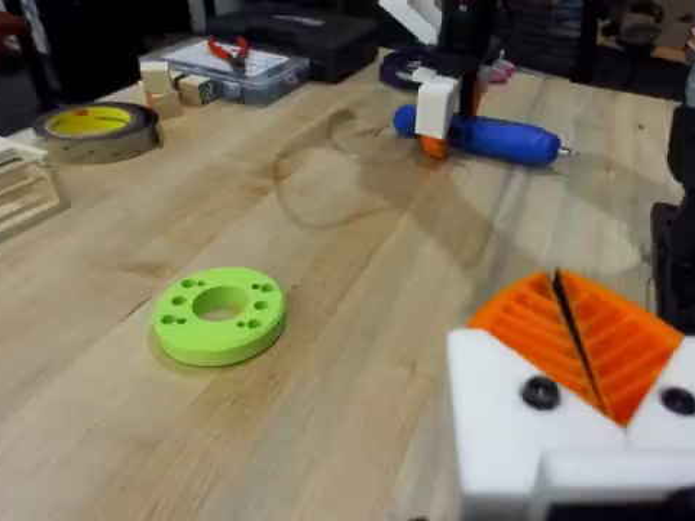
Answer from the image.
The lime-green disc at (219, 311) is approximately 8.6 cm in width.
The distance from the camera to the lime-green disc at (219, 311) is 39.1 cm.
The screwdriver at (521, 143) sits 60.3 cm from the camera.
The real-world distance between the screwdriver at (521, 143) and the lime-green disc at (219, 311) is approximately 38.0 cm.
